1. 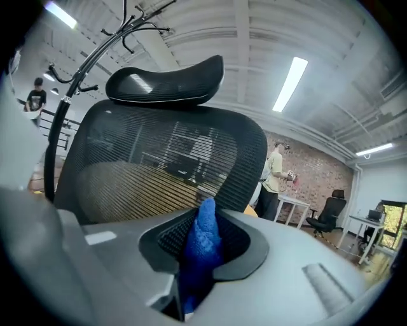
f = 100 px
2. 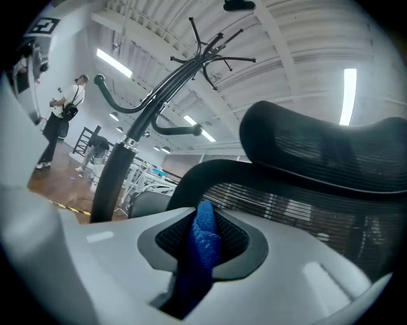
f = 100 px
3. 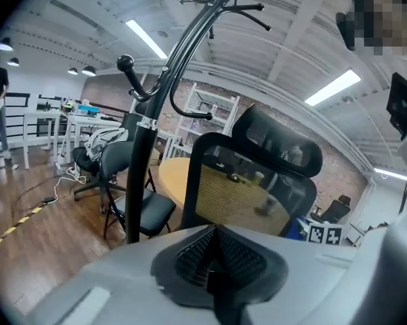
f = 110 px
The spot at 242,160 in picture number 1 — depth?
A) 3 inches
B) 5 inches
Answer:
B
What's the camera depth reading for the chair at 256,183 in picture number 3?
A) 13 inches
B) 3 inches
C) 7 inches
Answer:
A
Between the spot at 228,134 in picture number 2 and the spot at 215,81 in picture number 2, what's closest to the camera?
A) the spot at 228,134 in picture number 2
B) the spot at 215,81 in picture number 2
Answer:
B
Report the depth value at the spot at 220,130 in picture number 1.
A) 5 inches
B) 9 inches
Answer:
A
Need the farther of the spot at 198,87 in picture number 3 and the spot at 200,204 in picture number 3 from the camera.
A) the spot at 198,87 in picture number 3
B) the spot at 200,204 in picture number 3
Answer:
A
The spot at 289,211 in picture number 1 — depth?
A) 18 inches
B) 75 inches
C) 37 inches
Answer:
B
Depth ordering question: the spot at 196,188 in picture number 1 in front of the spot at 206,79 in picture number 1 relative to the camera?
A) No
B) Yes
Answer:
B
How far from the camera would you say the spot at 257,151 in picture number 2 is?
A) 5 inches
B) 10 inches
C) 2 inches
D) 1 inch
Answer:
A
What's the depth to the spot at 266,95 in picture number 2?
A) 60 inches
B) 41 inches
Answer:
A
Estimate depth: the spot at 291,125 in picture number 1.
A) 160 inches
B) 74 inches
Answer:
B
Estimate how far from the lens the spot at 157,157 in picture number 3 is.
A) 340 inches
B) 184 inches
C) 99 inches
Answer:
C
